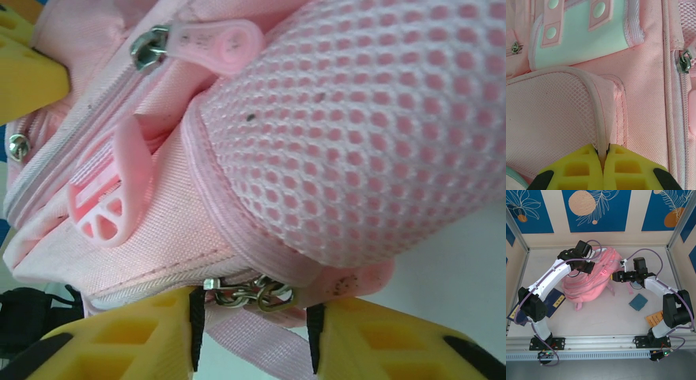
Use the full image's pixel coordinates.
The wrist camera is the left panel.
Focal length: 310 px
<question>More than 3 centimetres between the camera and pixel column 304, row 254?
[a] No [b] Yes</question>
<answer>b</answer>
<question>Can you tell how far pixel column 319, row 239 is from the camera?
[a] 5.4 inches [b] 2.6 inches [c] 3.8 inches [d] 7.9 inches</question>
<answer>b</answer>
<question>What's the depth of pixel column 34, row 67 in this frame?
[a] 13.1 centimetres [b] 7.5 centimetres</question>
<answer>a</answer>
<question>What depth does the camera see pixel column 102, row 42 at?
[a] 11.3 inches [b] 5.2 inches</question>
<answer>b</answer>
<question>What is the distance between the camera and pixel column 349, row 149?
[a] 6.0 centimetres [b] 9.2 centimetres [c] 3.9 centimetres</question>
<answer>a</answer>
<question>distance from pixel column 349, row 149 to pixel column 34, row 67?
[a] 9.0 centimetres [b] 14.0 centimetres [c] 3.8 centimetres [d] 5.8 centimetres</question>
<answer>b</answer>
